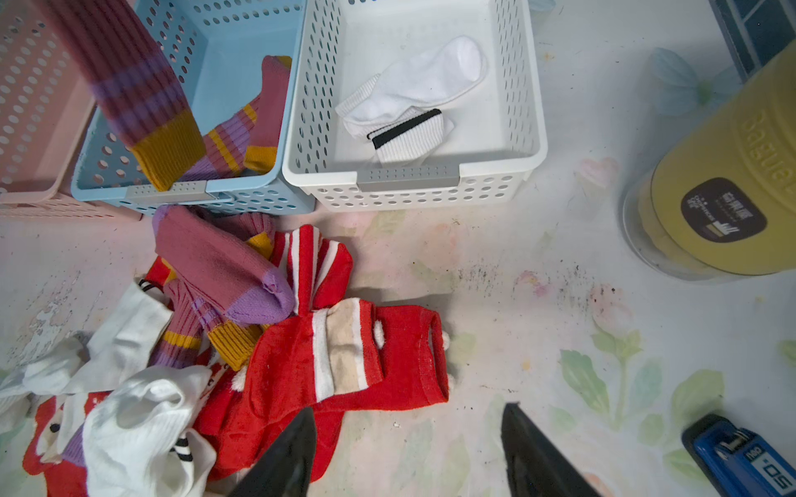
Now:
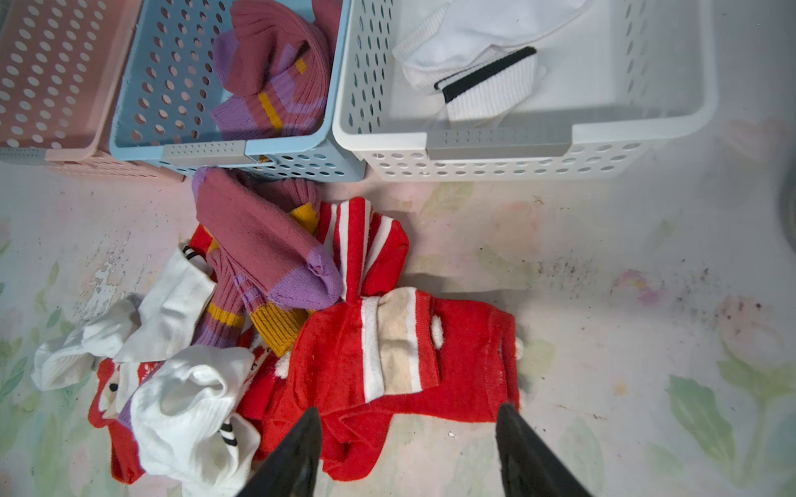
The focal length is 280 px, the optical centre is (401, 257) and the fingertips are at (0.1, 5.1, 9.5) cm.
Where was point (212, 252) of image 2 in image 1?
[169, 283]
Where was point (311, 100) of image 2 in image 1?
[264, 148]
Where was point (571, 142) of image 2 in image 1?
[460, 176]
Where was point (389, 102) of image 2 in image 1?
[334, 149]
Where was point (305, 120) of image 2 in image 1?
[259, 164]
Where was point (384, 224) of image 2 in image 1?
[332, 247]
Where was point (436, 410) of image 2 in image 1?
[382, 403]
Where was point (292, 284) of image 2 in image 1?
[248, 302]
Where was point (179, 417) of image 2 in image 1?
[135, 431]
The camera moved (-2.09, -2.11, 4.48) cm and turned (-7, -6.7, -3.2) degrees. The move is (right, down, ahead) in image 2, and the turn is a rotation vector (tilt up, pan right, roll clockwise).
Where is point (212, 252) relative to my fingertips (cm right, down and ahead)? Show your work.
Match in image 1: (169, 283)
Lens distortion: small, but non-square pixels can throw off triangulation
Depth by eye ≈ 27.9 cm
Right of the camera = (x − centre x) × depth ÷ focal length = (212 − 401) × 27.9 ÷ 280 = -18.8 cm
Down from the camera = (y − centre y) × depth ÷ focal length = (252 − 257) × 27.9 ÷ 280 = -0.5 cm
Offset = (right, down, depth) − fingertips = (-18.8, -0.5, 27.9) − (0.1, 5.1, 9.5) = (-18.9, -5.6, 18.4) cm
If I closed now, would that point be between the fingertips? no
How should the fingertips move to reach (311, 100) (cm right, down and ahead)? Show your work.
Match in image 1: (264, 148)
Lens distortion: small
Corrected for the turn = (264, 148) rotated by (7, 6.7, 3.2) degrees = (303, 106)
Disparity in x = 303 − 311 = -8 px, too small to triangulate
Depth by eye ≈ 25.7 cm
Right of the camera ≈ -8.3 cm
Down from the camera ≈ -13.4 cm
Offset = (right, down, depth) − fingertips = (-8.3, -13.4, 25.7) − (0.1, 5.1, 9.5) = (-8.4, -18.5, 16.2) cm
If I closed now, would that point be between the fingertips? no
